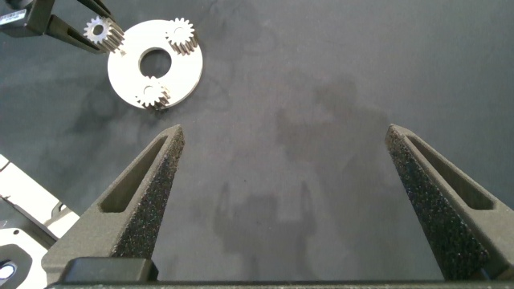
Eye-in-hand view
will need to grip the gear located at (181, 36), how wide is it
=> about 1.6 inches
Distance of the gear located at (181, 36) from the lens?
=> about 14.5 inches
